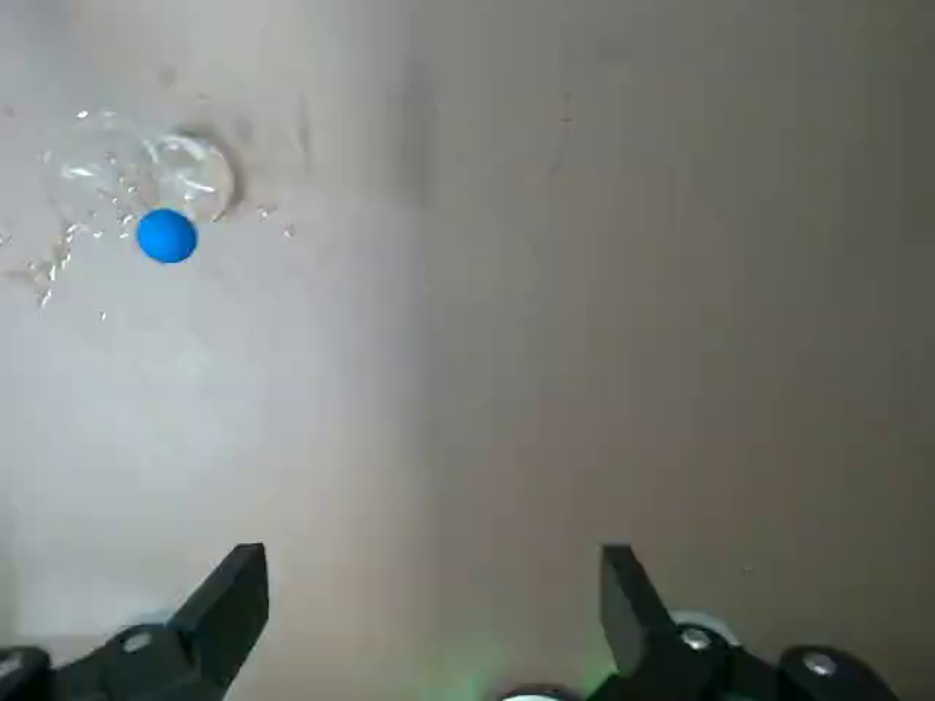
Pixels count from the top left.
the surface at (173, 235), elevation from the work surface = 19.8 cm
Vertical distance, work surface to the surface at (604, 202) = 0.0 cm
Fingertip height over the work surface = 40.2 cm
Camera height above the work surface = 54.0 cm
